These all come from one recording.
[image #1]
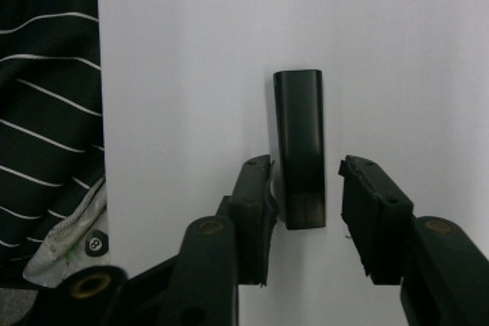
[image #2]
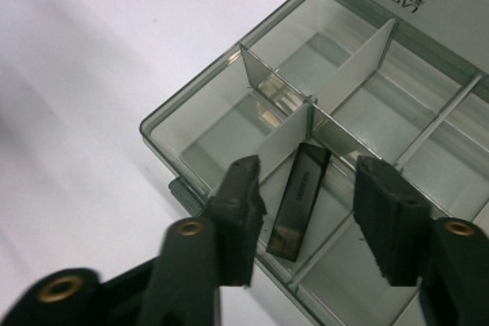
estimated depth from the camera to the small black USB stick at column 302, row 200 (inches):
5.9
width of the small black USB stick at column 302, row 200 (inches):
0.6
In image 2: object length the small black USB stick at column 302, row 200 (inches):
2.4
